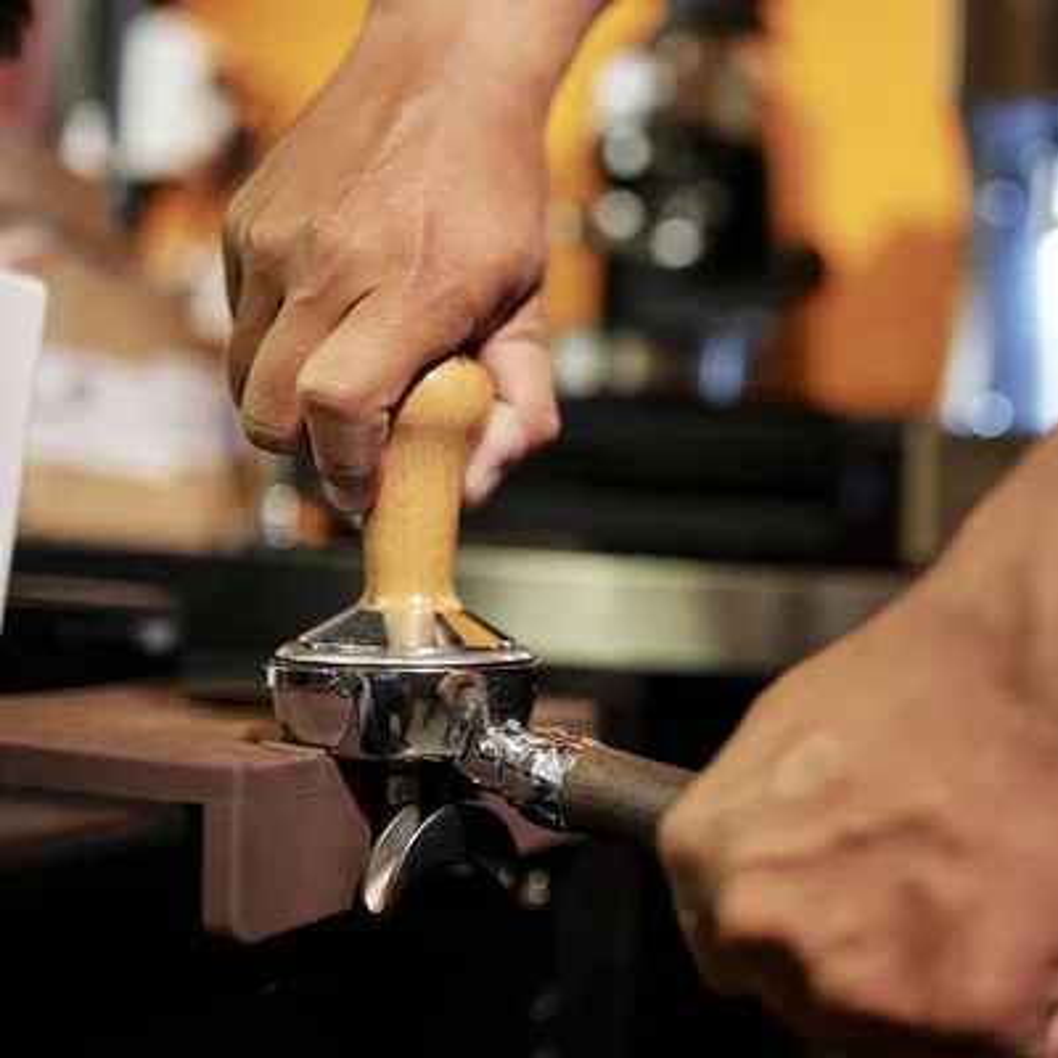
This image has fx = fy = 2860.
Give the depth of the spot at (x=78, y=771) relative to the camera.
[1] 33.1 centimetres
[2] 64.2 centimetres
[2] 64.2 centimetres
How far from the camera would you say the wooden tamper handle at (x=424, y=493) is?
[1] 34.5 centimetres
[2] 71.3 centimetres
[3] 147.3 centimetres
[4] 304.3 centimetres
[2] 71.3 centimetres
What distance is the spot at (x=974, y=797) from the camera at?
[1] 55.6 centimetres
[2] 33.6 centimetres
[1] 55.6 centimetres
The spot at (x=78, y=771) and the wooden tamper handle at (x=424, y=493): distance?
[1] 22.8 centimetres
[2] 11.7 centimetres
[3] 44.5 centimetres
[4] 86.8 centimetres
[2] 11.7 centimetres
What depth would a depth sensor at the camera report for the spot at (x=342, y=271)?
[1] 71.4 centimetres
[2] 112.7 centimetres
[1] 71.4 centimetres
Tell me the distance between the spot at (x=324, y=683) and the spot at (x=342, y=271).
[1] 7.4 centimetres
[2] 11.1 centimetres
[2] 11.1 centimetres
